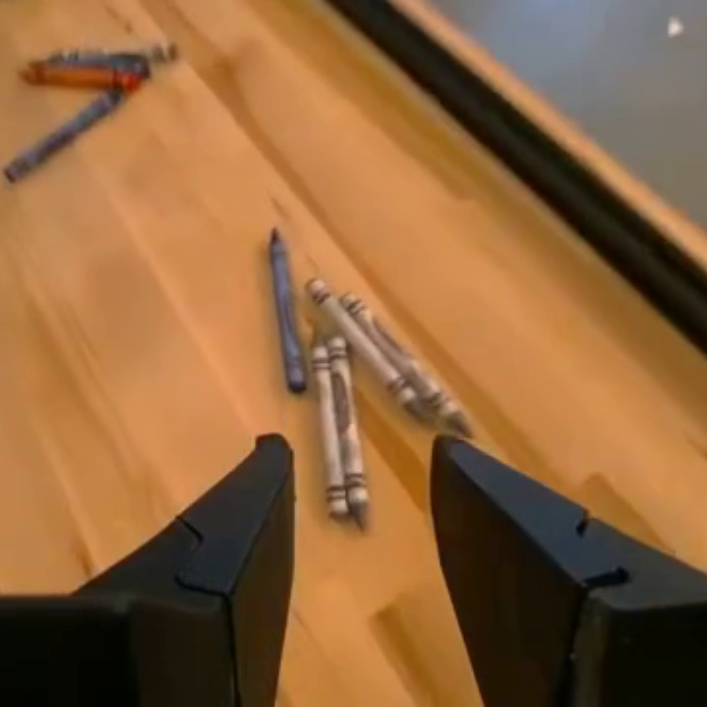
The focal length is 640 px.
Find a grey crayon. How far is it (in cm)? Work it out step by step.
Position in the image: (26, 163)
Edge pixels: (7, 176), (121, 93)
Span in the image = sqrt((121 - 7)**2 + (176 - 93)**2) = 141 px
True span ~ 8.9 cm
Depth = focal length * true span / span in the image = 640 * 8.9 / 141 = 40.4 cm
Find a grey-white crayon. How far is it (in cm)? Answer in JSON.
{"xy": [366, 350], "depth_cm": 30.0}
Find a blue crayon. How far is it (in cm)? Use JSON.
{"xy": [291, 352], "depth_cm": 30.7}
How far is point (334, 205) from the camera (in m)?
0.344
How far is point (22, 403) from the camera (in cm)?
32.7
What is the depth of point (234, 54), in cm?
40.8
